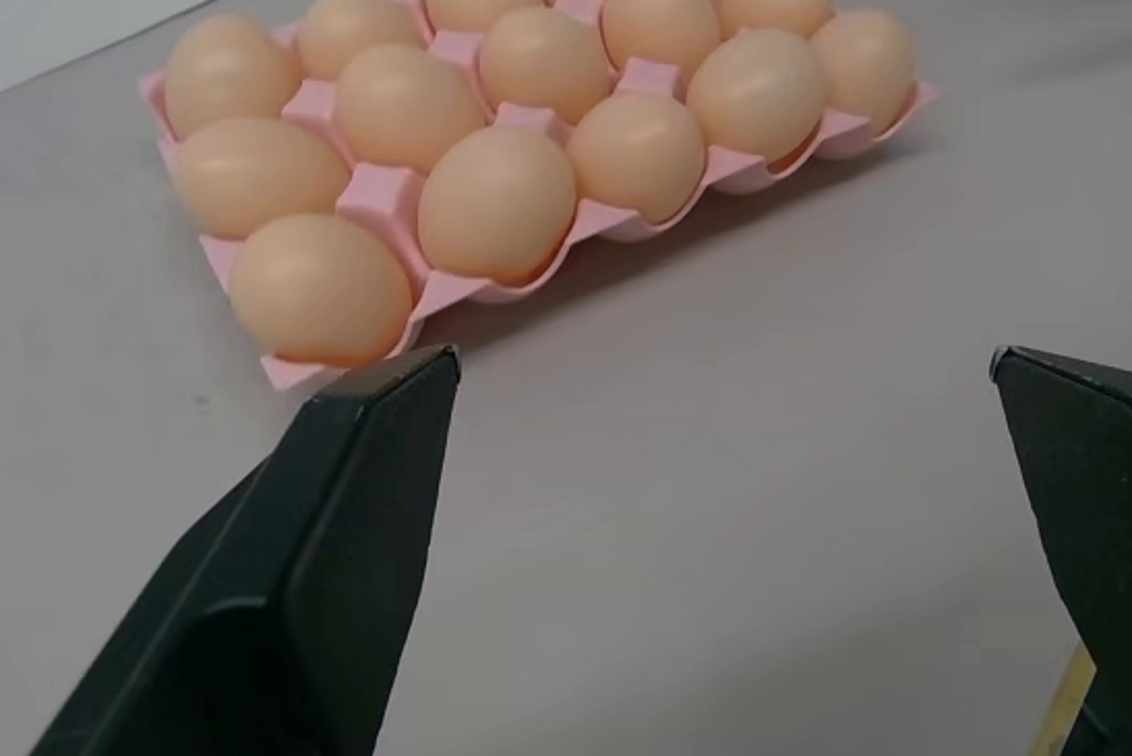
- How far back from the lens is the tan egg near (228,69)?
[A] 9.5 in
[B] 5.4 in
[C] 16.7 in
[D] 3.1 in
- [A] 9.5 in
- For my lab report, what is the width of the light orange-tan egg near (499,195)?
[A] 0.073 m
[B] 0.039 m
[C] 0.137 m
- [B] 0.039 m
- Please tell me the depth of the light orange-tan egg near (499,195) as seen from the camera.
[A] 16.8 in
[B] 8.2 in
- [B] 8.2 in
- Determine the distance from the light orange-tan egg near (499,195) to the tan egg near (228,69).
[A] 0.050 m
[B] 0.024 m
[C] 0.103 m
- [C] 0.103 m
